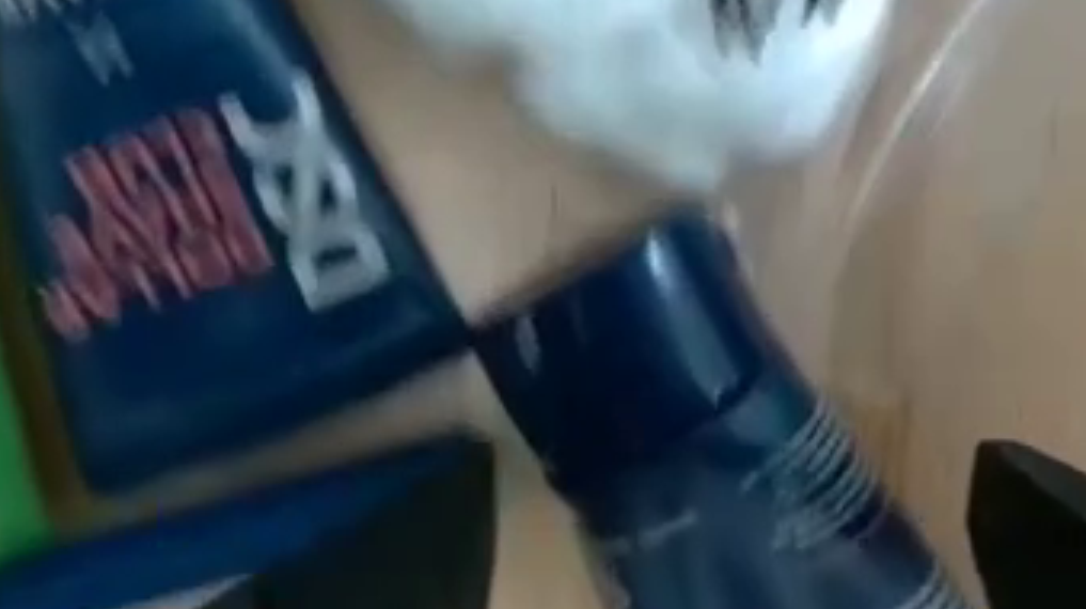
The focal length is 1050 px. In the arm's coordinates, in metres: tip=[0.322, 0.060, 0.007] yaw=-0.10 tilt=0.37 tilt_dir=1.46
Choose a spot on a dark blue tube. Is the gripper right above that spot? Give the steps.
Dark blue tube: pixel (780, 552)
Going straight down, the gripper lands at: (759, 503)
Gap right in the image ≈ 0.001 m
Gap up in the image ≈ -0.004 m
Image right, in the arm's axes = (cos(yaw), sin(yaw)) = (cos(-0.10), sin(-0.10)) = (0.995, -0.100)
Image up, in the arm's axes = (-sin(yaw), cos(yaw)) = (0.100, 0.995)
Move = gap right × image right + gap up × image up = 0.001 × (0.995, -0.100) + (-0.004) × (0.100, 0.995) = (0.001, -0.004) m
Goal = tip + move = (0.322, 0.060) + (0.001, -0.004) = (0.323, 0.056) m
Distance to move = √(0.001² + (-0.004)²) = 0.004 m
Lined up (within 0.02 m)? 0.004 < 0.02, so yes
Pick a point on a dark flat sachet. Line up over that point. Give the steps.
Dark flat sachet: pixel (164, 107)
Going straight down, the gripper lands at: (759, 503)
Gap right in the image ≈ -0.060 m
Gap up in the image ≈ 0.040 m
Image right, in the arm's axes = (cos(yaw), sin(yaw)) = (cos(-0.10), sin(-0.10)) = (0.995, -0.100)
Image up, in the arm's axes = (-sin(yaw), cos(yaw)) = (0.100, 0.995)
Move = gap right × image right + gap up × image up = -0.060 × (0.995, -0.100) + 0.040 × (0.100, 0.995) = (-0.056, 0.046) m
Goal = tip + move = (0.322, 0.060) + (-0.056, 0.046) = (0.266, 0.106) m
Distance to move = √((-0.056)² + 0.046²) = 0.072 m
Already lined up (within 0.02 m)? 0.072 ≥ 0.02, so no
